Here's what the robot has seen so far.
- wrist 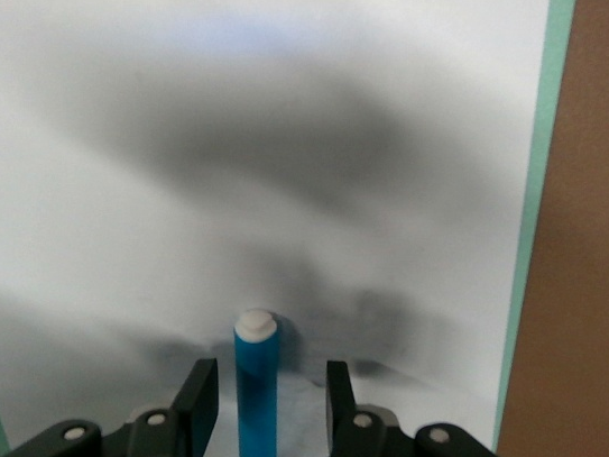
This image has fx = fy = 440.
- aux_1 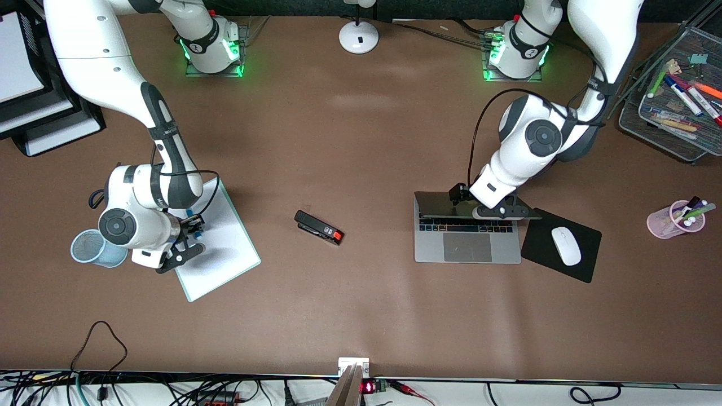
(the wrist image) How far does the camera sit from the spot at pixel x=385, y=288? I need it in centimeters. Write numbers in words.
Sixteen centimetres
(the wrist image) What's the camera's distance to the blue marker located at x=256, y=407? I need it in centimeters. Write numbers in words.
Sixteen centimetres
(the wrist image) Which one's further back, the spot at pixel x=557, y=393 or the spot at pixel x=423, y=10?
The spot at pixel x=557, y=393
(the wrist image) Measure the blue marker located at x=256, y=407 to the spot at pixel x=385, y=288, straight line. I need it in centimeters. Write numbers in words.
Six centimetres
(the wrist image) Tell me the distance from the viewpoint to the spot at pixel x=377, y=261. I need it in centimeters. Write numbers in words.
Sixteen centimetres
